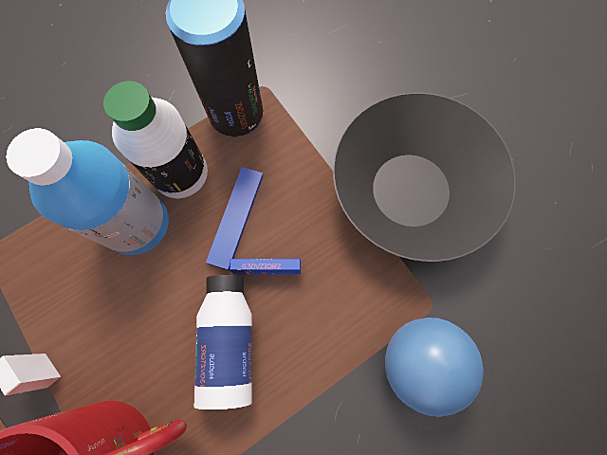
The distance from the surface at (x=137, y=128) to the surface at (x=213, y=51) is 7.3 centimetres.
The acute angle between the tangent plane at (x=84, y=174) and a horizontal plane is 59°.
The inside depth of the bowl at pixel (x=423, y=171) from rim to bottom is 4.2 centimetres.
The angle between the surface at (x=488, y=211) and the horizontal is 47°.
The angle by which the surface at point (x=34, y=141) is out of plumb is 90°.
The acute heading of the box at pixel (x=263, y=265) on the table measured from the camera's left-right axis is 0°.
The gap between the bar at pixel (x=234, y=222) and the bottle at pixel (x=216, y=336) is 0.9 centimetres.
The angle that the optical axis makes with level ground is 75°.
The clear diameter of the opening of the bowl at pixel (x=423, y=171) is 14.7 centimetres.
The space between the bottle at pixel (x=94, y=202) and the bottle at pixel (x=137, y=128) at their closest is 0.5 centimetres.
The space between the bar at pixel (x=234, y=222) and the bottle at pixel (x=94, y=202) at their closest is 4.6 centimetres.
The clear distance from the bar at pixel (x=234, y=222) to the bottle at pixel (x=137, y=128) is 3.0 centimetres.
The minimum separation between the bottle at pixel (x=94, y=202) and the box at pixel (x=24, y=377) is 9.9 centimetres.
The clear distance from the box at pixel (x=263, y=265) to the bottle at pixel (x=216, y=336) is 0.6 centimetres.
